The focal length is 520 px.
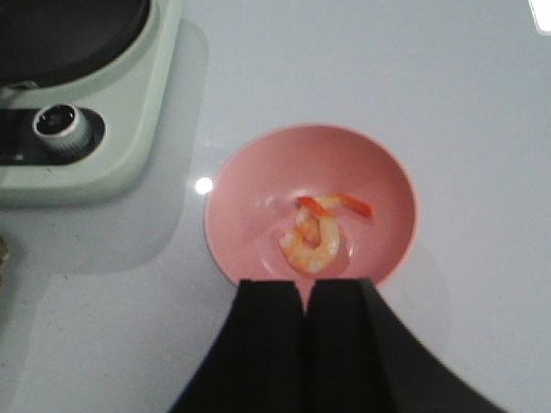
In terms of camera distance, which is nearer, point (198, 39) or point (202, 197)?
point (202, 197)

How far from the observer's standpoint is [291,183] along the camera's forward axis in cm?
38.0

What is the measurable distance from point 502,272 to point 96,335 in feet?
0.920

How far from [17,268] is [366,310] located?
1.190 ft

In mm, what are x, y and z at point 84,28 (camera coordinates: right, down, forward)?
(-158, -148, 433)

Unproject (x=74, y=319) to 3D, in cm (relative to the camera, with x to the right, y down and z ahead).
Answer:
(-13.8, 7.7, 37.4)

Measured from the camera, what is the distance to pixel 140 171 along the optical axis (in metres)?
0.390

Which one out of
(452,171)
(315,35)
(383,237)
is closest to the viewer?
(383,237)

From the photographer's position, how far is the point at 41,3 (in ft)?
1.502

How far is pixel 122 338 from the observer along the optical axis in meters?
0.364

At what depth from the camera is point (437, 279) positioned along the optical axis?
360 mm

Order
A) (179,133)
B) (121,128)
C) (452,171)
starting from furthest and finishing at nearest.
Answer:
(179,133) > (452,171) > (121,128)

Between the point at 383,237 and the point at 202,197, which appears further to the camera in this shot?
the point at 202,197

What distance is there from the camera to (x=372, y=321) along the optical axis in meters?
0.094

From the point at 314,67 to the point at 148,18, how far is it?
147mm

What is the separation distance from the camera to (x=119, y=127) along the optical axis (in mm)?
376

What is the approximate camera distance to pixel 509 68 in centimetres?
44.3

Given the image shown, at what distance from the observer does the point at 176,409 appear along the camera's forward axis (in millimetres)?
75

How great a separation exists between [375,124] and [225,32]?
179mm

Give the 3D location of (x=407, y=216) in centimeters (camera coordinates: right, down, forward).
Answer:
(8.4, 0.6, 33.0)

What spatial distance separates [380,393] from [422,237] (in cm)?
30.9

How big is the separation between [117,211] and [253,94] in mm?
152
